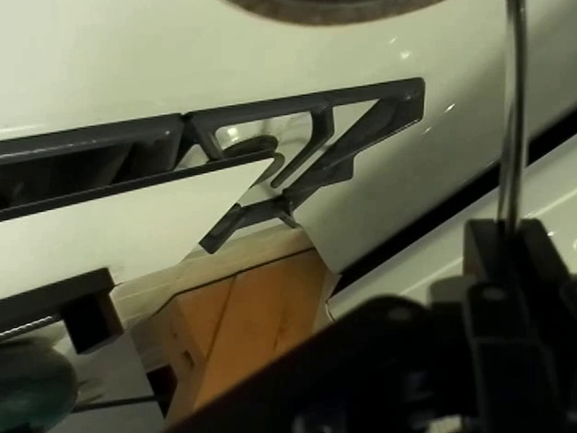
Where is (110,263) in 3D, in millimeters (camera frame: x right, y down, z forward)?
(-132, 35, 538)

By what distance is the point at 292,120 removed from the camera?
49.5cm

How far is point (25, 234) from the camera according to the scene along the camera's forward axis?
41.4cm

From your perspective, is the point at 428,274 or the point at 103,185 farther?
the point at 428,274

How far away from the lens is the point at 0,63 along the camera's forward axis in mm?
306

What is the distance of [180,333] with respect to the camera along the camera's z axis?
89.5 cm

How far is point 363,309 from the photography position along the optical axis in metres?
0.12

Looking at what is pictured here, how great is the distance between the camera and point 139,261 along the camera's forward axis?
57.0cm

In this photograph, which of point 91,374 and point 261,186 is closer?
point 261,186

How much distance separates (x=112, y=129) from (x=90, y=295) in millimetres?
177

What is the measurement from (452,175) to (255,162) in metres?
0.23

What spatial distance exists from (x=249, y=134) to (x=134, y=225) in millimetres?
99

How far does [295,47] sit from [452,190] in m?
0.28

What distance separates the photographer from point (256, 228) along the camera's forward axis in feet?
2.50

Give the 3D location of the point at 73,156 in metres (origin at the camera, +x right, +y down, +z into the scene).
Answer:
(-0.122, -0.035, 0.409)

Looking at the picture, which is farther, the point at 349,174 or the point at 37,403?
the point at 37,403

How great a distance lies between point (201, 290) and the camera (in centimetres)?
90.0

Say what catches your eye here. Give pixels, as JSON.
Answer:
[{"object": "fork", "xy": [516, 74]}]
